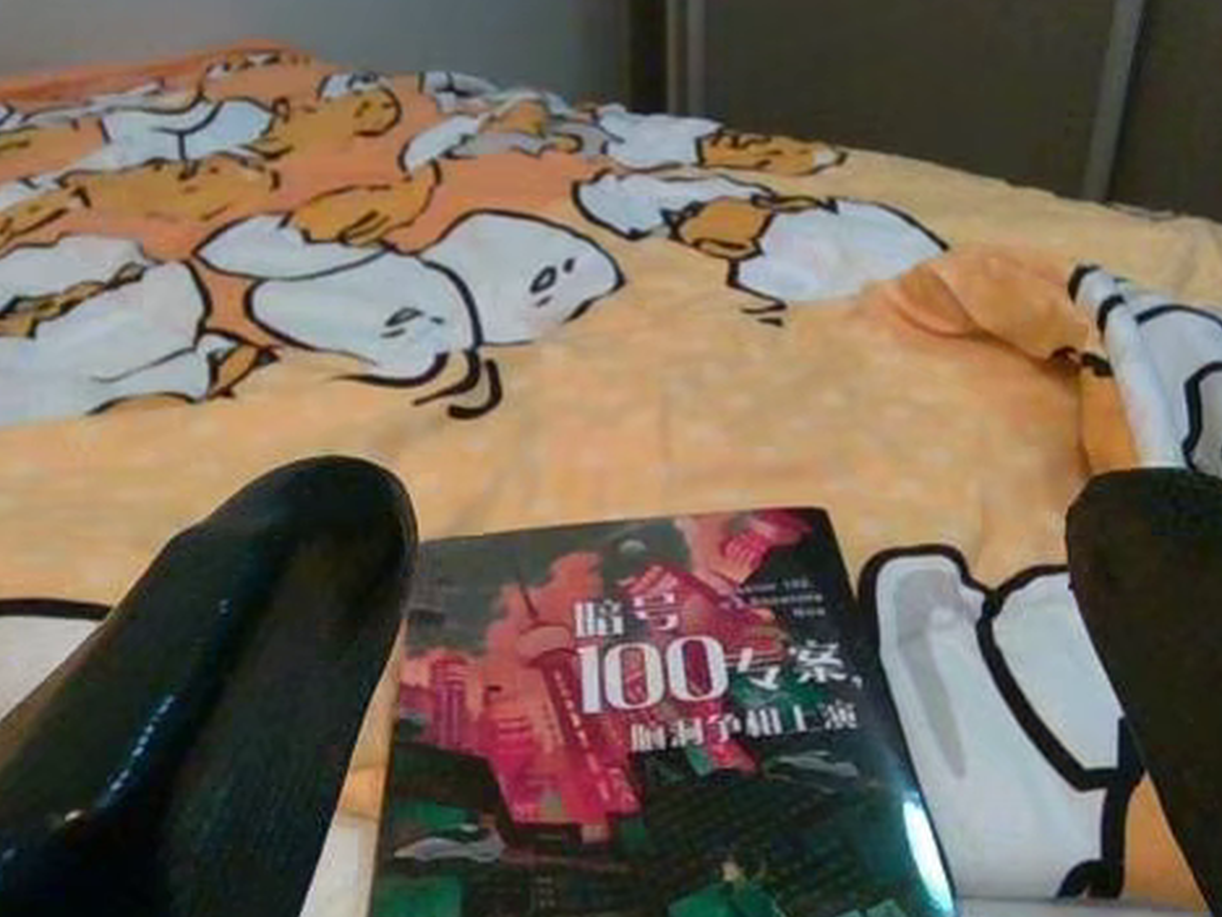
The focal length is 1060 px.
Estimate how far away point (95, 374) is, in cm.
51.1
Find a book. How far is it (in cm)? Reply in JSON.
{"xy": [677, 805], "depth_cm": 26.9}
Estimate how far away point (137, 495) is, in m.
0.367
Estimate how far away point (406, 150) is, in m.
0.818
